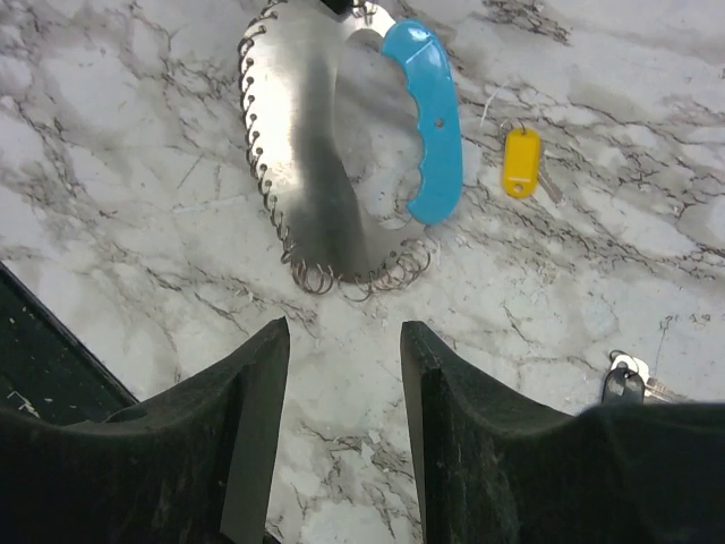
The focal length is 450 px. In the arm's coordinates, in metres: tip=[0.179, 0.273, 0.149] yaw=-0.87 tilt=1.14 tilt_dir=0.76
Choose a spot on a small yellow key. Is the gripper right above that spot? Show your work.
Small yellow key: pixel (522, 153)
Where the gripper would land: (377, 356)
Offset right in the picture ≈ 0.099 m
Offset up in the picture ≈ 0.130 m
Picture right, in the arm's axes = (cos(yaw), sin(yaw)) = (cos(-0.87), sin(-0.87)) = (0.645, -0.764)
Picture up, in the arm's axes = (-sin(yaw), cos(yaw)) = (0.764, 0.645)
Move = offset right × picture right + offset up × picture up = 0.099 × (0.645, -0.764) + 0.130 × (0.764, 0.645) = (0.163, 0.008) m
Goal = tip + move = (0.179, 0.273) + (0.163, 0.008) = (0.342, 0.281) m
Distance to move = √(0.163² + 0.008²) = 0.163 m
Lined up (within 0.02 m)? 0.163 ≥ 0.02, so no
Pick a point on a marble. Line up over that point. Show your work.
Marble: pixel (137, 231)
Where the gripper would land: (377, 356)
Offset right in the picture ≈ -0.169 m
Offset up in the picture ≈ 0.090 m
Picture right, in the arm's axes = (cos(yaw), sin(yaw)) = (cos(-0.87), sin(-0.87)) = (0.645, -0.764)
Picture up, in the arm's axes = (-sin(yaw), cos(yaw)) = (0.764, 0.645)
Move = offset right × picture right + offset up × picture up = -0.169 × (0.645, -0.764) + 0.090 × (0.764, 0.645) = (-0.040, 0.187) m
Goal = tip + move = (0.179, 0.273) + (-0.040, 0.187) = (0.139, 0.460) m
Distance to move = √((-0.040)² + 0.187²) = 0.191 m
Lined up before the move (within 0.02 m)? 0.191 ≥ 0.02, so no
